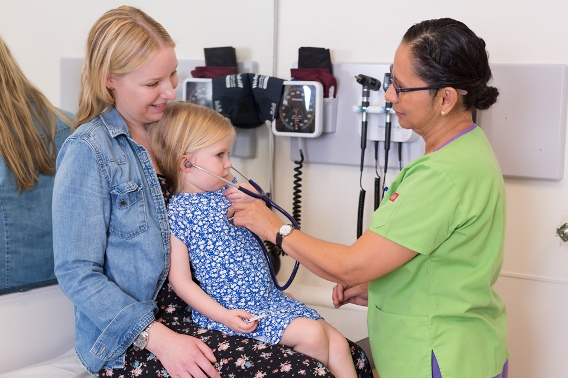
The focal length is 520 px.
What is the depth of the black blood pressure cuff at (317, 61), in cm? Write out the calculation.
Opposite edges: (298, 60), (331, 60)
Physical size ≈ 12.2 cm
Size in the image = 331 − 298 = 33 px
Depth = focal length × physical size / size in the image = 520 × 12.2 / 33 = 192.2 cm
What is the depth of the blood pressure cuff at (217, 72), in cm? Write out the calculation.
Opposite edges: (190, 72), (238, 72)
Physical size ≈ 18.3 cm
Size in the image = 238 − 190 = 48 px
Depth = focal length × physical size / size in the image = 520 × 18.3 / 48 = 198.2 cm
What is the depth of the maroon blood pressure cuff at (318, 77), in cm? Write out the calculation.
Opposite edges: (291, 78), (335, 78)
Physical size ≈ 16.3 cm
Size in the image = 335 − 291 = 44 px
Depth = focal length × physical size / size in the image = 520 × 16.3 / 44 = 192.6 cm
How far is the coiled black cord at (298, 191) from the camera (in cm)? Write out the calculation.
Opposite edges: (300, 148), (296, 223)
Physical size ≈ 29.6 cm
Size in the image = √((300 − 296)² + (223 − 148)²) = 75 px
Depth = focal length × physical size / size in the image = 520 × 29.6 / 75 = 205.2 cm
